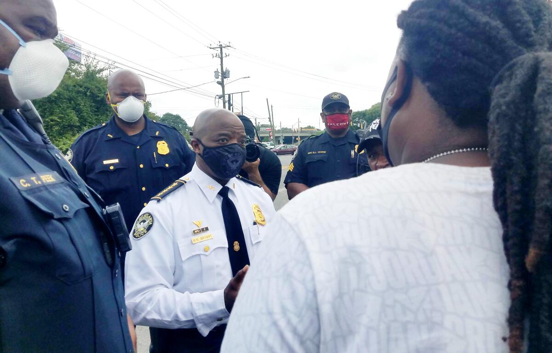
Answer this for the image: the name tag at (36, 180) closer to the camera than the white n95 mask at (129, 108)?
yes

What margin of depth does the point at (19, 16) have over the point at (455, 121) in cm?
25 centimetres

Tell me the distance from the viewpoint to the point at (332, 275). (Unit: cm)
57 centimetres

